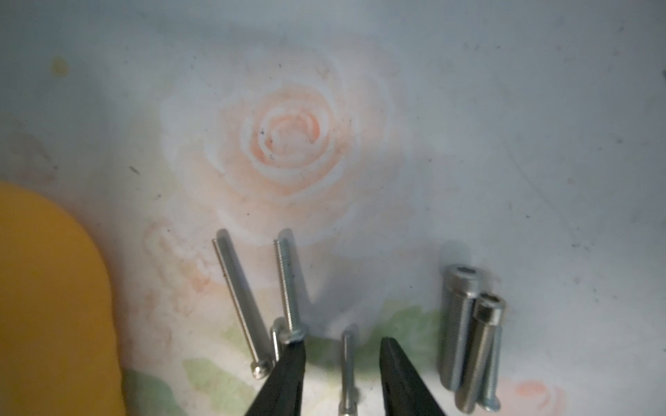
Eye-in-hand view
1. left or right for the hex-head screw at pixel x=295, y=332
left
